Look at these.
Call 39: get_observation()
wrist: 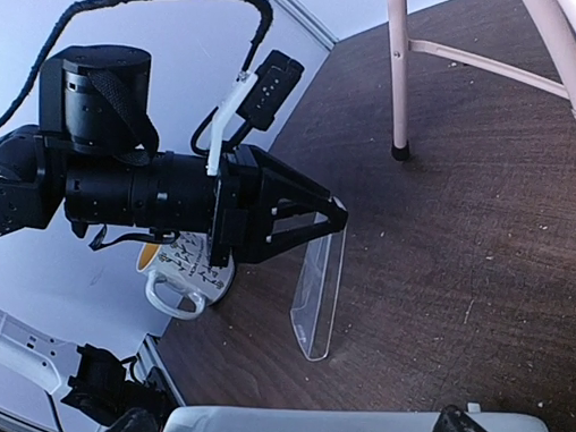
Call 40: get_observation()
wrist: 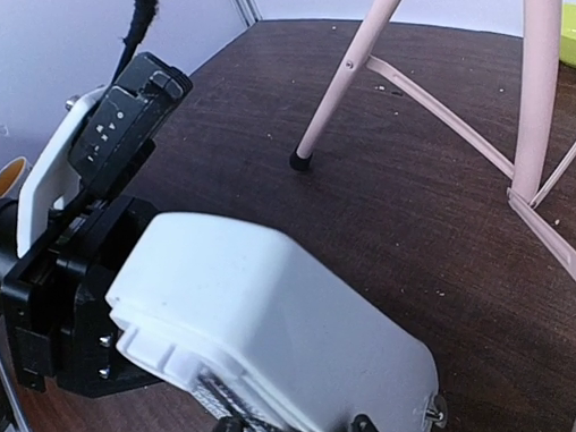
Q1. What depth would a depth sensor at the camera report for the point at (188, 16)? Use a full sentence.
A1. From where the picture was taken, the point at (188, 16) is about 25.4 inches away.

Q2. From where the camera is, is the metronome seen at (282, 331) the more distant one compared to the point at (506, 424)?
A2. no

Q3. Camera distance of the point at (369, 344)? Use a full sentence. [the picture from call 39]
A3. The point at (369, 344) sits 12.0 inches from the camera.

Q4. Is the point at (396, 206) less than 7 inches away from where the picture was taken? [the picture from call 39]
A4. no

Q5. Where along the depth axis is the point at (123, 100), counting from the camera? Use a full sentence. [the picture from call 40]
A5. Looking through the camera, the point at (123, 100) is about 4.6 inches away.

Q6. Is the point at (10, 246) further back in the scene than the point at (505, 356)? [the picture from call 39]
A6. yes

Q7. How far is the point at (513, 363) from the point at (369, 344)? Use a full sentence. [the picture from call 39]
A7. The point at (513, 363) and the point at (369, 344) sit about 5.0 inches from each other.

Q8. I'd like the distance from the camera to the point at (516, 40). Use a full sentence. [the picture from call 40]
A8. The distance from the camera to the point at (516, 40) is 16.1 inches.

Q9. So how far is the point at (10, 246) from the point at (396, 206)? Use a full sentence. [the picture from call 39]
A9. The distance of the point at (10, 246) from the point at (396, 206) is about 23.9 inches.

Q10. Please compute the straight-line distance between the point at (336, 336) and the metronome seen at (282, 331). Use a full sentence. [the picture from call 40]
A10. Taking depth into account, the point at (336, 336) and the metronome seen at (282, 331) are 0.9 inches apart.

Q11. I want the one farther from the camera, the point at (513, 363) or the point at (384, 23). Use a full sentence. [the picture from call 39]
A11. From the camera's viewpoint, the farther of the point at (513, 363) and the point at (384, 23) is the point at (384, 23).

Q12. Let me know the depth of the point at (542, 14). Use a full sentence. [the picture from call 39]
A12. In camera coordinates, the point at (542, 14) has a depth of 6.3 inches.

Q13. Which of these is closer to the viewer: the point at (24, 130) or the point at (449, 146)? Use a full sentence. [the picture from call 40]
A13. Between the point at (24, 130) and the point at (449, 146), the one that comes first in depth is the point at (449, 146).

